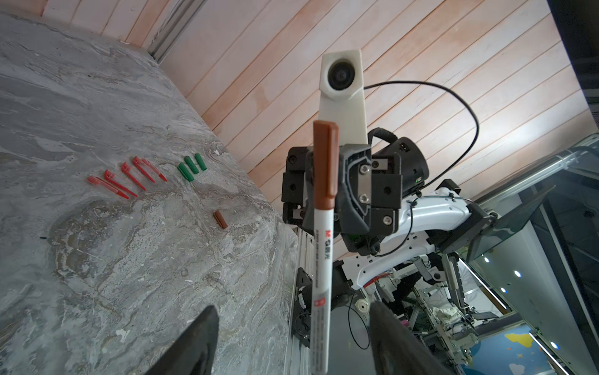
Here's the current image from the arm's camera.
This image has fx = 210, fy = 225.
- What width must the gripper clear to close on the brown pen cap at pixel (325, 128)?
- ~12 millimetres
